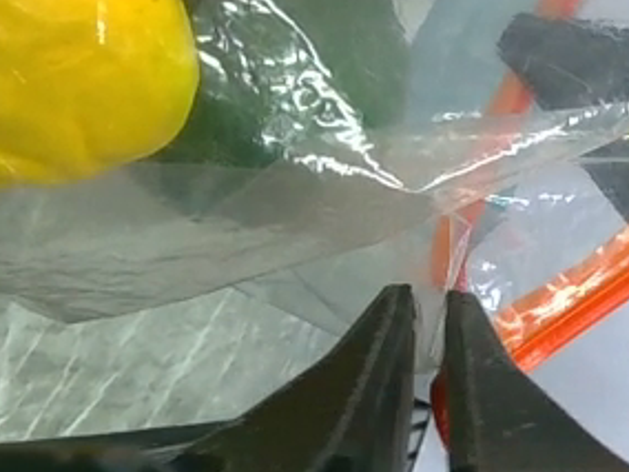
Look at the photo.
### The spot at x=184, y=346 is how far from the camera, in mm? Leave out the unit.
407

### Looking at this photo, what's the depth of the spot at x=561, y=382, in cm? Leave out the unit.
77.2

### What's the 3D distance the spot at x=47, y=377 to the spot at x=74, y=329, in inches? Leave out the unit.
0.7

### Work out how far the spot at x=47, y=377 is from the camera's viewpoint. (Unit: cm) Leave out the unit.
33.1

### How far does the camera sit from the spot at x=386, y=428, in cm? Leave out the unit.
10.0

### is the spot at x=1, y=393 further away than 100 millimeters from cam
yes

